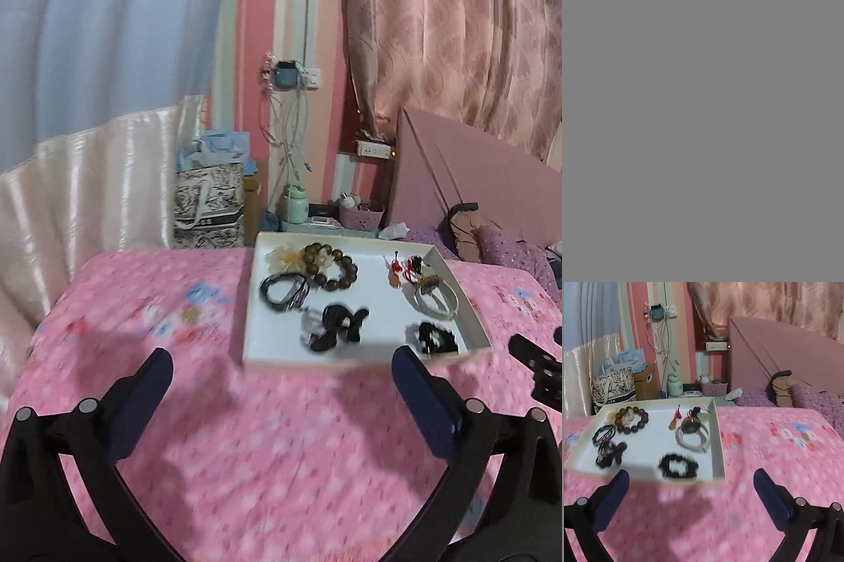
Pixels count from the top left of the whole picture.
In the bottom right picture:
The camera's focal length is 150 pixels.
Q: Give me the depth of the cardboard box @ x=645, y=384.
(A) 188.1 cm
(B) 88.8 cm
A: B
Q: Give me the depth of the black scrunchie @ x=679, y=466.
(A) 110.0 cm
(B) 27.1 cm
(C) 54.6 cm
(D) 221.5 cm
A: B
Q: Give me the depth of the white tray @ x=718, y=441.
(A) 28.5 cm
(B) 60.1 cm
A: A
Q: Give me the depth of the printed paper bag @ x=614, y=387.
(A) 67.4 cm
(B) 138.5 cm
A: A
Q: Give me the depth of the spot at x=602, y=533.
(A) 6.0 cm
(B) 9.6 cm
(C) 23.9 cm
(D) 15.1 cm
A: D
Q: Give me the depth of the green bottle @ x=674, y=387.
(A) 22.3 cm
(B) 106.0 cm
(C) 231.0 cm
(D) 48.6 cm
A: B
